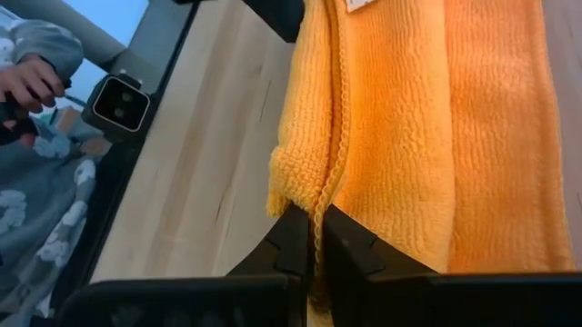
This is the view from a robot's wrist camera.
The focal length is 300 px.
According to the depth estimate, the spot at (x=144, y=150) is 29.1 centimetres from the camera.
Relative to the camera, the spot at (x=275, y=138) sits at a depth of 19.1 centimetres.
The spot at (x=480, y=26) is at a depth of 13.2 centimetres.
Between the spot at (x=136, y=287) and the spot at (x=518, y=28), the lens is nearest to the spot at (x=136, y=287).
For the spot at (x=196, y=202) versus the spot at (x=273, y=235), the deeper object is the spot at (x=196, y=202).
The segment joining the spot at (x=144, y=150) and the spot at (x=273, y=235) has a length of 25.8 centimetres.
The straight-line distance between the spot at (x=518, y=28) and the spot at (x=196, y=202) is 20.2 centimetres.
